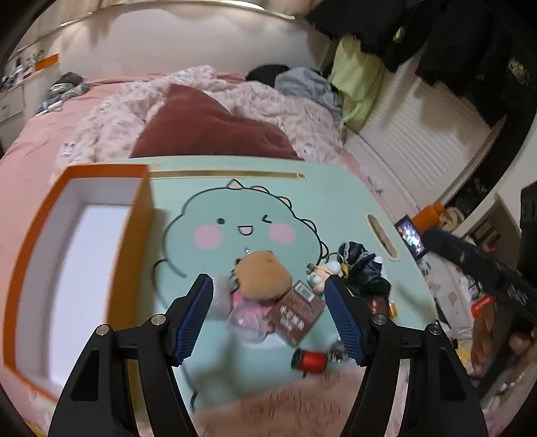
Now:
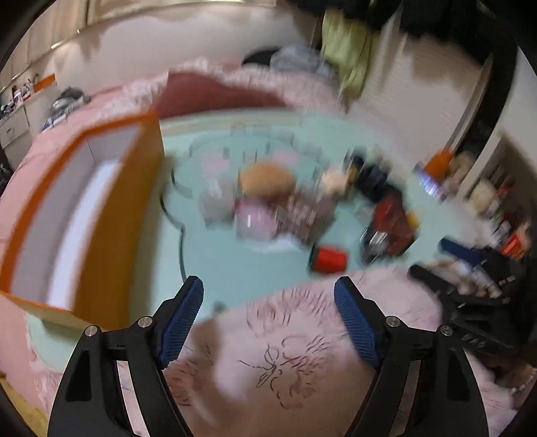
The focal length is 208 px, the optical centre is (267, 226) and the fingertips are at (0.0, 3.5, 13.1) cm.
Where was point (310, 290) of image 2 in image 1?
[292, 392]
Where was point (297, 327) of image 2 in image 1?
[279, 422]
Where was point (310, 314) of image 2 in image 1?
[291, 411]
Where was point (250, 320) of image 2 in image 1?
[243, 415]
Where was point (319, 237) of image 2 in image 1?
[305, 335]
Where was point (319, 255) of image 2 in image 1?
[303, 356]
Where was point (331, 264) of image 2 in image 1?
[313, 364]
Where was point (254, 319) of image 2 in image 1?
[246, 414]
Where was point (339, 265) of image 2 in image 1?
[320, 365]
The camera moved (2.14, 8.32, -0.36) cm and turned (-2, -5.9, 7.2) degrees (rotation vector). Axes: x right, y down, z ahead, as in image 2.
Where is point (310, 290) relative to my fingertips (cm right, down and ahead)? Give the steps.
In image 1: (292, 392)
Lens distortion: too large to triangulate
Depth ≈ 13.4 cm
Right of the camera ≈ 3.0 cm
Down from the camera ≈ 4.3 cm
From the fingertips = (right, down, depth) − fingertips = (3.0, 4.3, 13.4) − (0.0, 3.5, 13.1) = (3.0, 0.8, 0.3) cm
Between the fingers? maybe
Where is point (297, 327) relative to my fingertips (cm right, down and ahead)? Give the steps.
In image 1: (279, 422)
Lens distortion: too large to triangulate
Depth ≈ 11.4 cm
Right of the camera ≈ 1.8 cm
Down from the camera ≈ 6.1 cm
From the fingertips = (right, down, depth) − fingertips = (1.8, 6.1, 11.4) − (0.0, 3.5, 13.1) = (1.8, 2.6, -1.7) cm
Between the fingers? no
